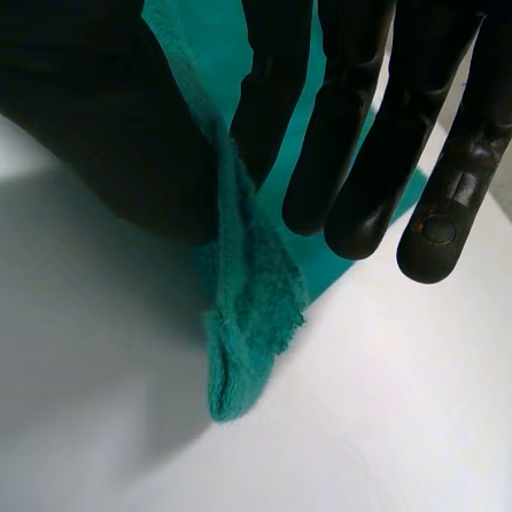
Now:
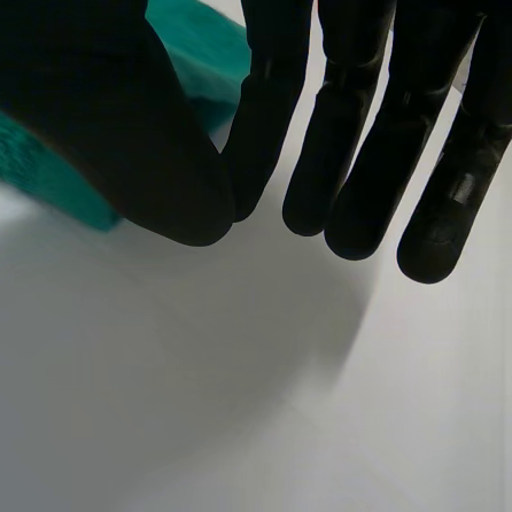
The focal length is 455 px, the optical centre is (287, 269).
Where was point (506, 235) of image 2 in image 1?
out of view
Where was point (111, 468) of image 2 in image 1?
out of view
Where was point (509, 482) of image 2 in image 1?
out of view
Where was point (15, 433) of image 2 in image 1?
out of view
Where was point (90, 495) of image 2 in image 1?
out of view
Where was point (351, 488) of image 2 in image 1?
out of view
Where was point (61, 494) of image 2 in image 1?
out of view
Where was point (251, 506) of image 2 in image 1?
out of view
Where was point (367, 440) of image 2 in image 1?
out of view
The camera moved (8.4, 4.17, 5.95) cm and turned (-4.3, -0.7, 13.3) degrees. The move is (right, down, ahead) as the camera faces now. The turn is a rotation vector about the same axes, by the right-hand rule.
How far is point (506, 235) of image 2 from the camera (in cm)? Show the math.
In image 1: out of view, so can't triangulate
Depth by eye ≈ 33.1 cm
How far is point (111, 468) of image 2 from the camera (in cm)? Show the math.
In image 1: out of view, so can't triangulate
Depth by eye ≈ 10.0 cm
